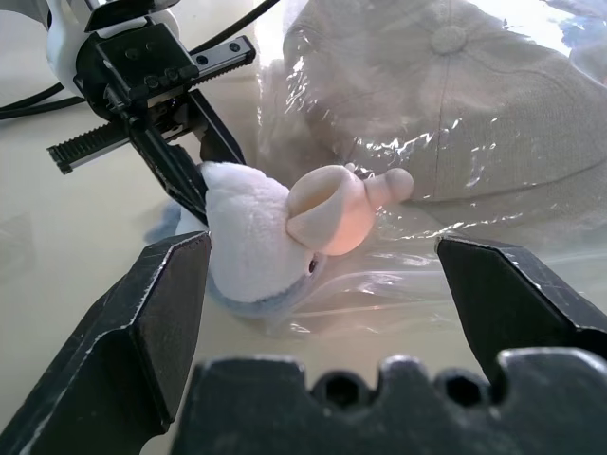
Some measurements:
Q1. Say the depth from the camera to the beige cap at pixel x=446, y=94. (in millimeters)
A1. 210 millimeters

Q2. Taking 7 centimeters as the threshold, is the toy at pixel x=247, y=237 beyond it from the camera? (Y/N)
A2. Y

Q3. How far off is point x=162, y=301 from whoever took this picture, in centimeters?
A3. 6.7 centimeters

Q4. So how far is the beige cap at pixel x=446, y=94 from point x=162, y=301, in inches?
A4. 7.9 inches

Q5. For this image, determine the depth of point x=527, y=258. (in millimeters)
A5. 71 millimeters

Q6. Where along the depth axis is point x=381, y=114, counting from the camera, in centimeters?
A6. 21.8 centimeters

